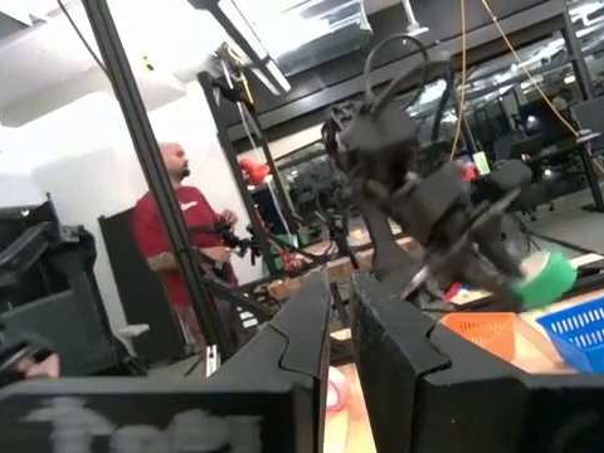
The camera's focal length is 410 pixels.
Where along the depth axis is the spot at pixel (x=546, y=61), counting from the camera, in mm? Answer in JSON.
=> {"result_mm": 4087}
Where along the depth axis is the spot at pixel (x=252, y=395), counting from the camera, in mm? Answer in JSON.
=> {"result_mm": 35}
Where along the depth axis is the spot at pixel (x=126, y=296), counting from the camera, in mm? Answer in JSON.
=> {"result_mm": 3578}
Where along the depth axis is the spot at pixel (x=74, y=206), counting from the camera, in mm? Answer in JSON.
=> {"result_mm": 3457}
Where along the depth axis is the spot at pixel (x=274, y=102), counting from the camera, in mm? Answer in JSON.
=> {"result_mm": 4478}
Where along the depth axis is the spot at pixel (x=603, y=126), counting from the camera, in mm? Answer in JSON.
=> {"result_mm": 3983}
